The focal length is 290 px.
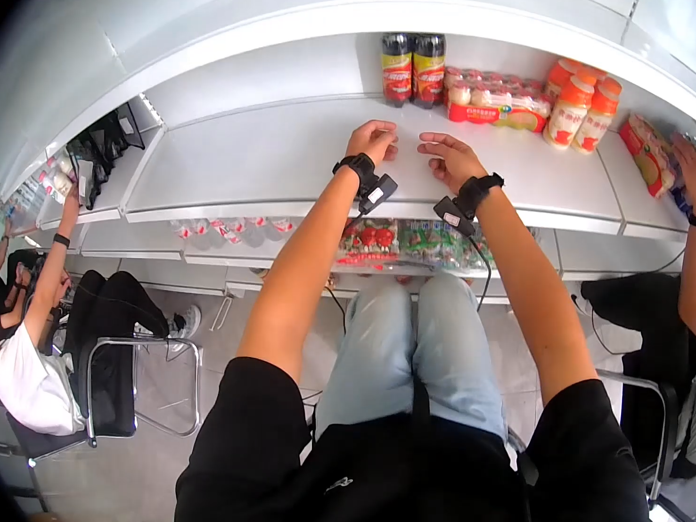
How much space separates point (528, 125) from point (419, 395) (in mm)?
595

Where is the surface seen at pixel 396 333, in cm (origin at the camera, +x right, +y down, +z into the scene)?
(10.1, 15.3, 59.3)

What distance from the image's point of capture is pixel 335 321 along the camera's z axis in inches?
44.50

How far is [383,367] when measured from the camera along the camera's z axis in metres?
0.53

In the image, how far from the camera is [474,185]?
36.6cm

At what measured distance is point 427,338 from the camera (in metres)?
0.57

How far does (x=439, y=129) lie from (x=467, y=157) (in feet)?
0.70

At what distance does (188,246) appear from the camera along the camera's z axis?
867mm

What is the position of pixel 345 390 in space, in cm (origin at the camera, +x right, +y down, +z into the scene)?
(-1.1, 25.0, 52.0)

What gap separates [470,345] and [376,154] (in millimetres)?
405

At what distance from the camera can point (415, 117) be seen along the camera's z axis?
571 millimetres

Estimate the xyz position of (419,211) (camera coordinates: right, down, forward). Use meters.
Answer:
(0.116, -0.081, 0.460)

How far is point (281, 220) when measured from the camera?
68.3 centimetres

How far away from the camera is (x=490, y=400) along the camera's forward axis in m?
0.48

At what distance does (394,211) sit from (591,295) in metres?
0.81

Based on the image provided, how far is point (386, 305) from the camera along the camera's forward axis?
0.62 meters

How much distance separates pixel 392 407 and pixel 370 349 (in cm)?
13.2

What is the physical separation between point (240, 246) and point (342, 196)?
55.9 cm
